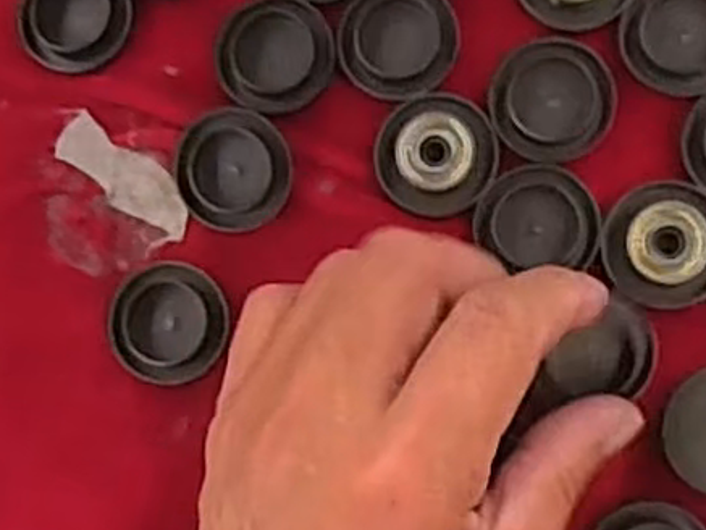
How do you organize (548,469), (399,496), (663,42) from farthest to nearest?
(663,42)
(548,469)
(399,496)

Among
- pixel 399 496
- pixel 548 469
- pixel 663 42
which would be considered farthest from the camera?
pixel 663 42

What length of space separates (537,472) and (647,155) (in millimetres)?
91

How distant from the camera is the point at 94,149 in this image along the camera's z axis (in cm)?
31.7

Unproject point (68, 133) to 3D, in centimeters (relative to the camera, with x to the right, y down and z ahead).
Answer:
(-8.2, -3.8, 31.8)

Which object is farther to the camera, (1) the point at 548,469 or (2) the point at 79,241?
(2) the point at 79,241

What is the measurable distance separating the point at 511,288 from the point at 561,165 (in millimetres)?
67

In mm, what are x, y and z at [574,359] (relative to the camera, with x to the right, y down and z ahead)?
(57, 24, 278)

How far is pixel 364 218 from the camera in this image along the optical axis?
0.989 ft

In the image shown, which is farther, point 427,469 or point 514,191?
point 514,191

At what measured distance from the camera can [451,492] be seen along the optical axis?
213 millimetres

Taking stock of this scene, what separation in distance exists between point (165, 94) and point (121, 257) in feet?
0.16

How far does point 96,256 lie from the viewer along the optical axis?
1.031 ft

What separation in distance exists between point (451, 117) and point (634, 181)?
0.05 m

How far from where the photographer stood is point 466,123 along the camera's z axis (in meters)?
0.29

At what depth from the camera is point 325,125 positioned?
1.003 ft

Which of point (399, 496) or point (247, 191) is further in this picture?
point (247, 191)

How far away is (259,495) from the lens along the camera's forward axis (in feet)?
0.74

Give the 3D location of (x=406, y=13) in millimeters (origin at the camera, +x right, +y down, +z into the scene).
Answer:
(15, -69, 302)

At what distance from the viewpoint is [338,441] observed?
0.22m

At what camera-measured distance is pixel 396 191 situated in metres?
0.30

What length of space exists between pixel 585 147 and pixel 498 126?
0.02 meters

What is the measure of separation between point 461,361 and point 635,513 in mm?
88
